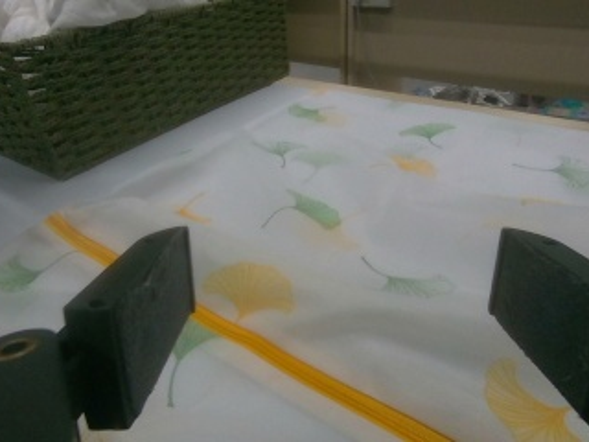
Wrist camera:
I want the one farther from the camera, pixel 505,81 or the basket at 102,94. Pixel 505,81
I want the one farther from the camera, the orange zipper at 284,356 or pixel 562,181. Pixel 562,181
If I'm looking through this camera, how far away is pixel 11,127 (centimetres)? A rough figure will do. Approx. 38 centimetres
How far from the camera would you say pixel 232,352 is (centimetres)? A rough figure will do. Approx. 20 centimetres
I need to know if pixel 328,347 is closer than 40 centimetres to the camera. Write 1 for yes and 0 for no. 1
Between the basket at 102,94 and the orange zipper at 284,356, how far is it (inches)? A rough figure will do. Approx. 13 inches
